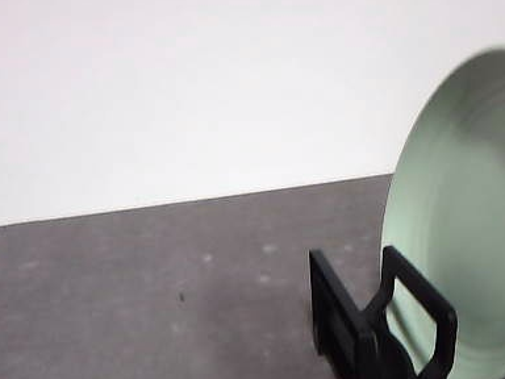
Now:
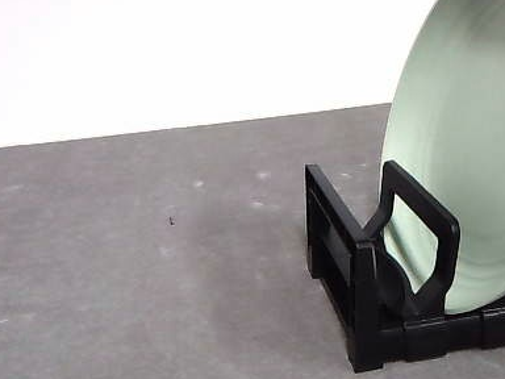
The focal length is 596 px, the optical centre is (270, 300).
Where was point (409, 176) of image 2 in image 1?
[407, 263]
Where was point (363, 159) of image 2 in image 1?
[364, 232]
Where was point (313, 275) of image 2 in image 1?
[319, 352]
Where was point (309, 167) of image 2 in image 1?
[313, 253]
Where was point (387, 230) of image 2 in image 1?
[389, 309]
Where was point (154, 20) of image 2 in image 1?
[165, 104]
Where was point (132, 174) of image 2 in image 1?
[144, 249]
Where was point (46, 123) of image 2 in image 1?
[62, 199]
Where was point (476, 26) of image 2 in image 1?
[466, 123]
